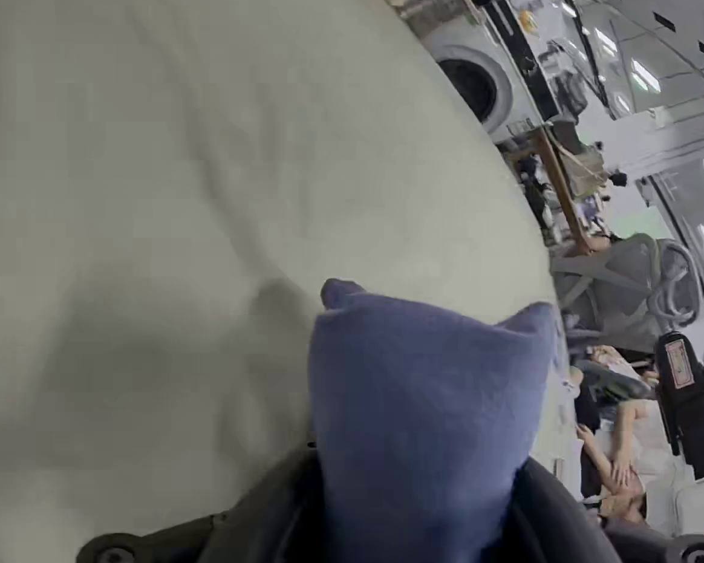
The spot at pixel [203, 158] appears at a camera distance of 7.8 inches.
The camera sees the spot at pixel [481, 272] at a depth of 21.1 inches.
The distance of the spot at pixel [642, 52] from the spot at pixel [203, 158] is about 367.0 inches.
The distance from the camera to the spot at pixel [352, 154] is 13.1 inches.
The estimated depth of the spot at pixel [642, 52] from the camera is 181.9 inches.
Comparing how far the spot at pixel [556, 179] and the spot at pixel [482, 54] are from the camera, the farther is the spot at pixel [556, 179].
